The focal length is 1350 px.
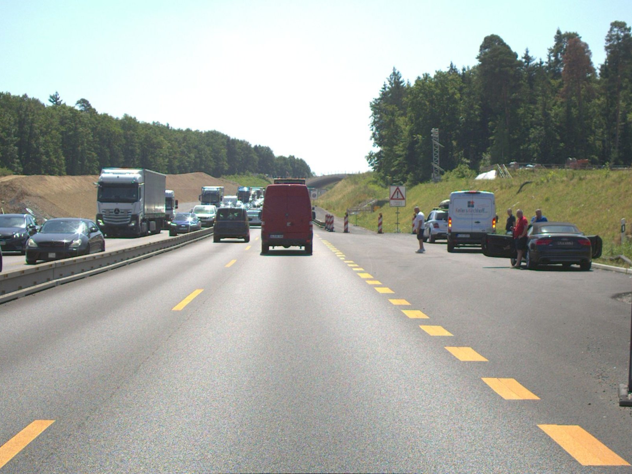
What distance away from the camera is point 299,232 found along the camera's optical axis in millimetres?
50093

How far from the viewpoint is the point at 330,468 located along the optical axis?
8.26 meters

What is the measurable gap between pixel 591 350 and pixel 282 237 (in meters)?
34.6

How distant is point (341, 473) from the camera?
8091mm

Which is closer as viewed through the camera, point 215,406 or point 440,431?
point 440,431

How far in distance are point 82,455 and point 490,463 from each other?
2.59 metres

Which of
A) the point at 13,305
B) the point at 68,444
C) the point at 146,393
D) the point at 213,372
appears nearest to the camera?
the point at 68,444

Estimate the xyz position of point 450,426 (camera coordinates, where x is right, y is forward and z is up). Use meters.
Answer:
(0.98, 9.91, -1.38)

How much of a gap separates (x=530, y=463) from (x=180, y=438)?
7.97ft

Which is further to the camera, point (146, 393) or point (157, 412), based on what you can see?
point (146, 393)

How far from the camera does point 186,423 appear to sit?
9950 millimetres

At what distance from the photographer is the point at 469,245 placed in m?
56.9

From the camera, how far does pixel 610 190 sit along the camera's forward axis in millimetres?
61701

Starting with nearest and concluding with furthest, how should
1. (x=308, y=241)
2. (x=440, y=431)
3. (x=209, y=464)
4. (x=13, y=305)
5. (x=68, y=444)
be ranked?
(x=209, y=464)
(x=68, y=444)
(x=440, y=431)
(x=13, y=305)
(x=308, y=241)

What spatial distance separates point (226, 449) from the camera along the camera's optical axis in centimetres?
881

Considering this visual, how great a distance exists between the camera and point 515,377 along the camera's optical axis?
13.0m

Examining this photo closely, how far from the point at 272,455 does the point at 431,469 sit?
1066 mm

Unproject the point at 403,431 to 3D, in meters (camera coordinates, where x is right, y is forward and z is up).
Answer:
(0.63, 9.67, -1.38)

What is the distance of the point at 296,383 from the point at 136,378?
1552 mm

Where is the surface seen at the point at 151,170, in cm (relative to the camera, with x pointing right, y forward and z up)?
(-968, 7971, 391)

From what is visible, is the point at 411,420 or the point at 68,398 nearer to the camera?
the point at 411,420

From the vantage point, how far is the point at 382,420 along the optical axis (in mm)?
10323

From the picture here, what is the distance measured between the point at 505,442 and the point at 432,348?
6465 mm
